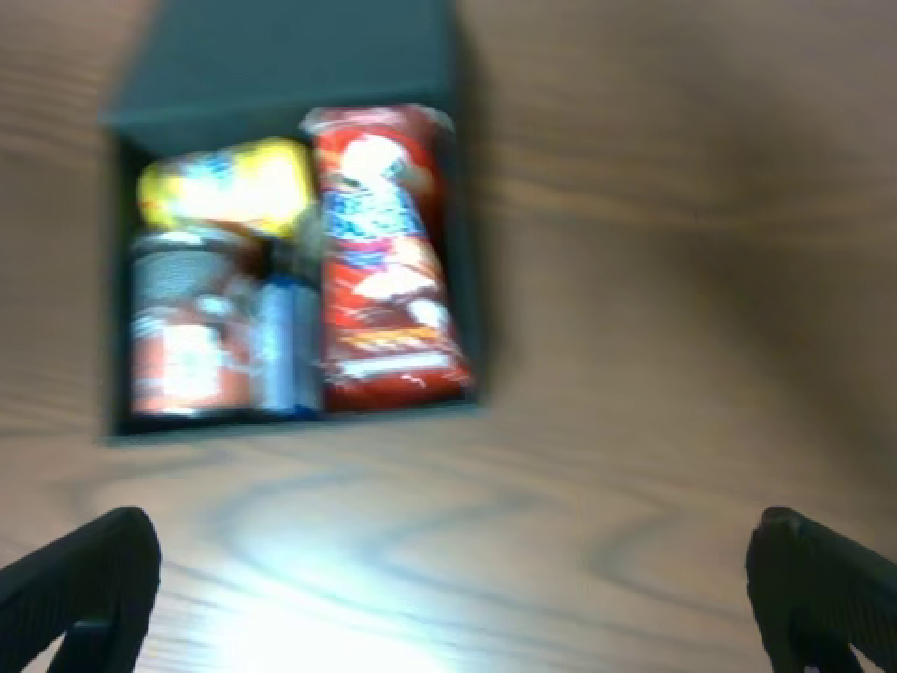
How much higher or lower than the tool line is the container at (x=298, y=77), as seen by the wrist camera?
1: up: 6.1 cm
2: down: 6.1 cm
1
Along the approach axis, how far is the container at (x=298, y=77) ahead of the jaws?
1: 30.7 cm
2: 137.4 cm
3: 290.8 cm
4: 64.9 cm
1
What direction, left or right, puts the gripper in line with the container at (x=298, y=77)?
1: right
2: left
2
